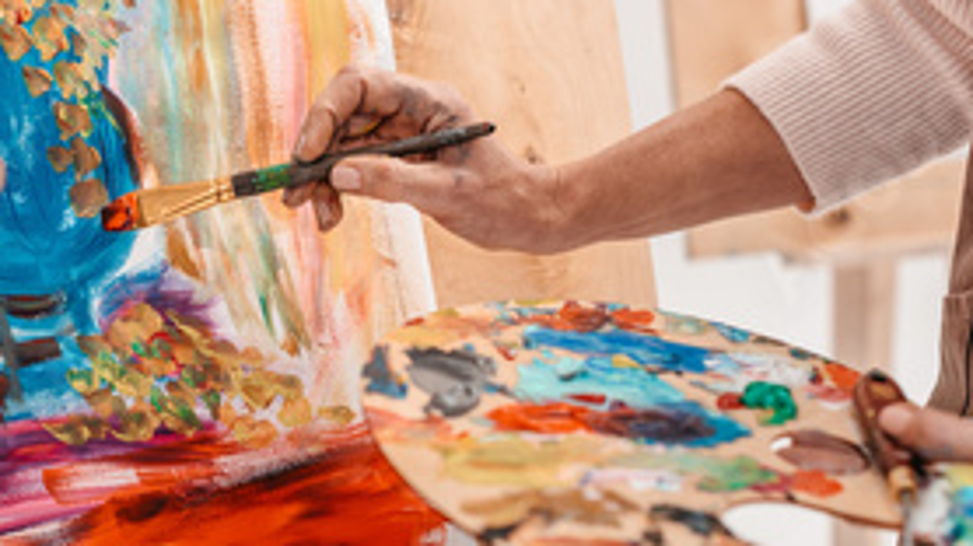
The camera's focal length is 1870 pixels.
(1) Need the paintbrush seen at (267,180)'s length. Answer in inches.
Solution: 8.3
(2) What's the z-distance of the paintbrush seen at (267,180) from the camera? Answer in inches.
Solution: 38.6
